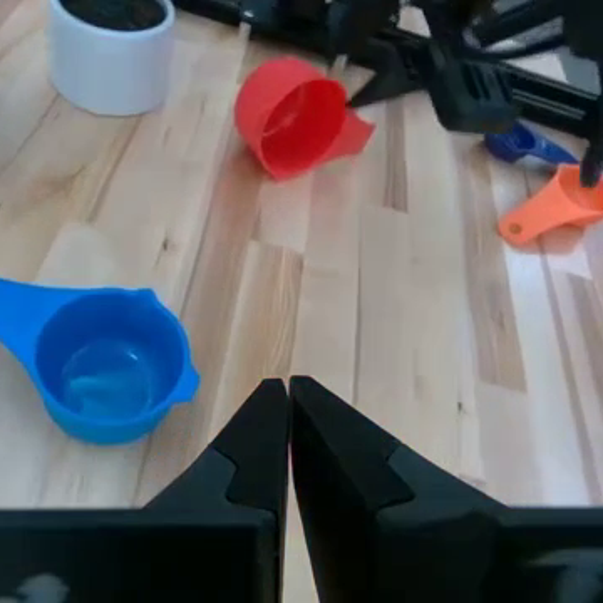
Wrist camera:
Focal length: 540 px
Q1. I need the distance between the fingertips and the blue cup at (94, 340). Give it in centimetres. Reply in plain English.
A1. I estimate 22.6 cm.

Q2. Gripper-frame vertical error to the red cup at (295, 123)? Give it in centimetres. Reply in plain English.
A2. The gripper should go 4.6 cm up.

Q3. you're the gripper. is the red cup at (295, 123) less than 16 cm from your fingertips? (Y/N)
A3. N

